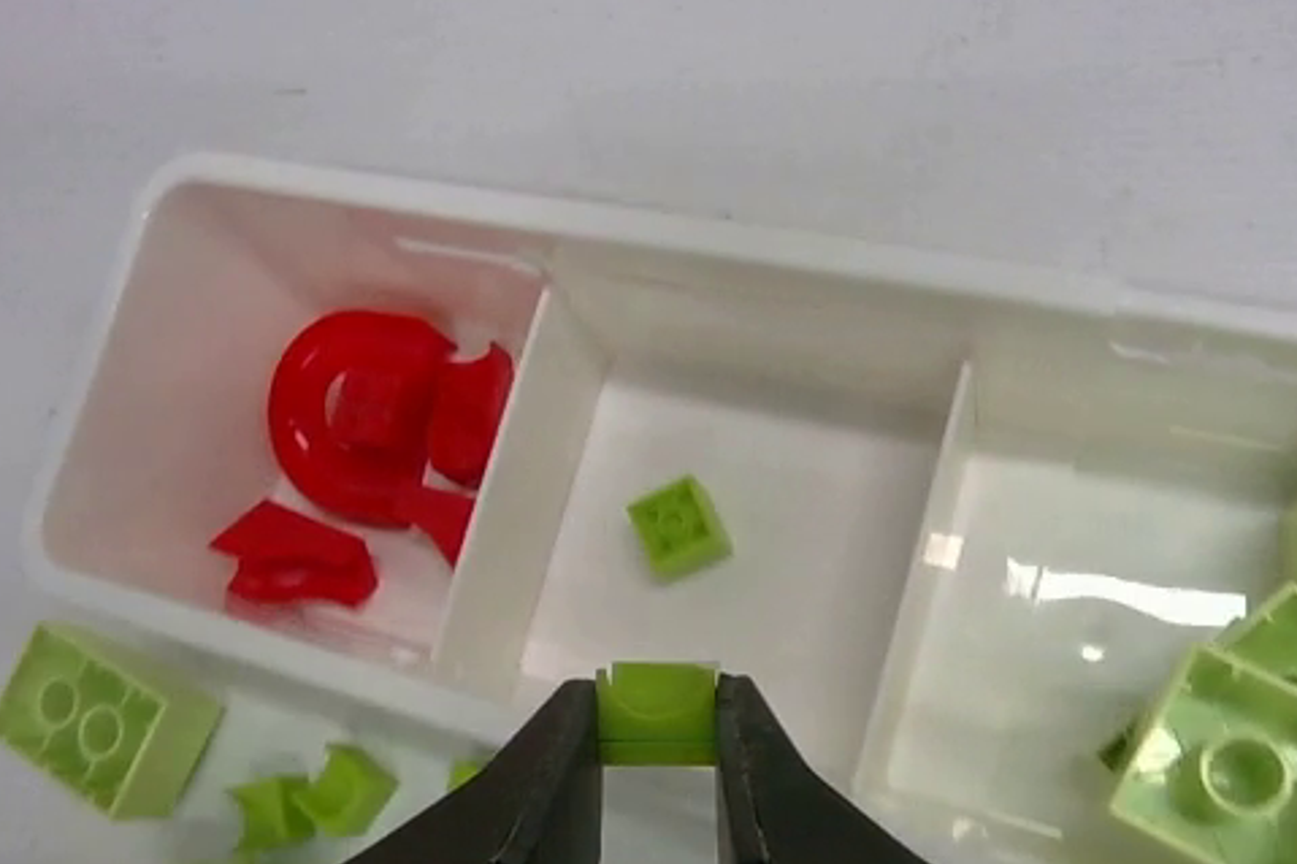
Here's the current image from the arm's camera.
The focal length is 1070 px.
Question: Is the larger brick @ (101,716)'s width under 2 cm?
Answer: No

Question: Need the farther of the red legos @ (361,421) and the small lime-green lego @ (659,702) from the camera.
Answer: The red legos

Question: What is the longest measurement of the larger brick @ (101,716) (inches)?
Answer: 2.1 in

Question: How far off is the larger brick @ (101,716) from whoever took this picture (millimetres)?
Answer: 257 mm

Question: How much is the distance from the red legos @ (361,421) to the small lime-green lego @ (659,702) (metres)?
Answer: 0.135 m

